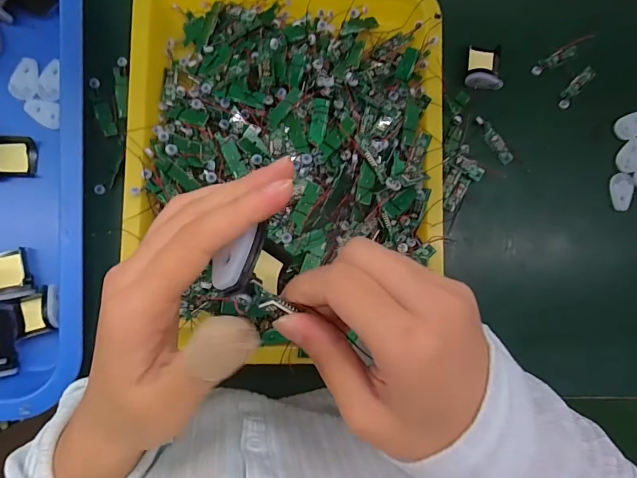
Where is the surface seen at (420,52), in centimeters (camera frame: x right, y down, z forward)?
(8.9, -16.1, 35.9)

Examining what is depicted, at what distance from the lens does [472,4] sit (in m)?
0.400

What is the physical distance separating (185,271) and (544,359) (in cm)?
38.6

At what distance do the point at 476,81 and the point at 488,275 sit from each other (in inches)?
7.13

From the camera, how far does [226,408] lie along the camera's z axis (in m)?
0.290

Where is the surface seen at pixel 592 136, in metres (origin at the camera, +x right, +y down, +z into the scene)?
(0.271, -0.101, 0.411)

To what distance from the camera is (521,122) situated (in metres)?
0.397

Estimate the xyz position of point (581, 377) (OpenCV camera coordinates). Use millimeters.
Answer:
(259, 136, 409)

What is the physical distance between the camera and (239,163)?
13.24 inches

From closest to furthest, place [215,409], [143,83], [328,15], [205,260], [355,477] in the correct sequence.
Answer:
1. [205,260]
2. [355,477]
3. [215,409]
4. [143,83]
5. [328,15]

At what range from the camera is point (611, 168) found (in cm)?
40.7

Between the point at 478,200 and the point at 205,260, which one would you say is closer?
the point at 205,260

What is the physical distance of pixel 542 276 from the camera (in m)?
0.397

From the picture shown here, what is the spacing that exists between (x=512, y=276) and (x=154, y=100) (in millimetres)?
360

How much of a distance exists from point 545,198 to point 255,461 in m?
0.343

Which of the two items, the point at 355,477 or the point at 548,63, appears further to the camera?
the point at 548,63

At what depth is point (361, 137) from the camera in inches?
12.62

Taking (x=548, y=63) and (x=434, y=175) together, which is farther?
(x=548, y=63)

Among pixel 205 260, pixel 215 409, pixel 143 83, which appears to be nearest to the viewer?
pixel 205 260

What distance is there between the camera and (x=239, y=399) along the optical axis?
30.3cm

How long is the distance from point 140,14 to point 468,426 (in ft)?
1.251

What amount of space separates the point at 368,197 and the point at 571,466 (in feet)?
0.672

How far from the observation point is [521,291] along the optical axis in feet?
1.309
